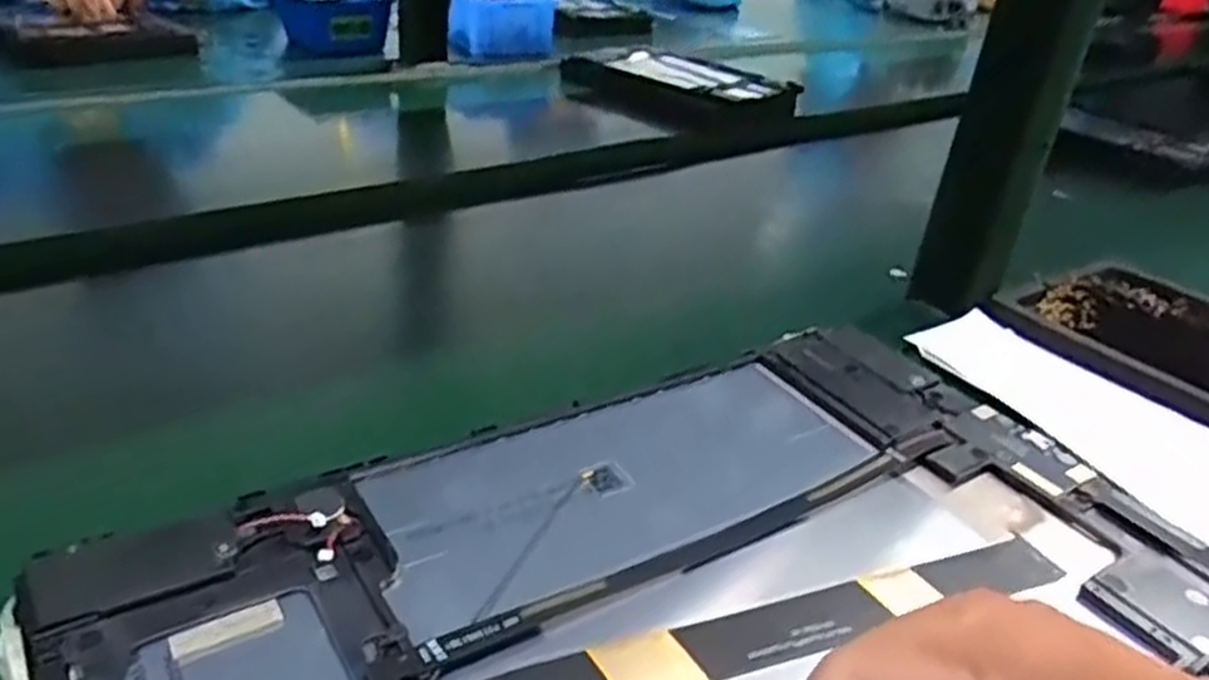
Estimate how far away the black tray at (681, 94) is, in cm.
101.2
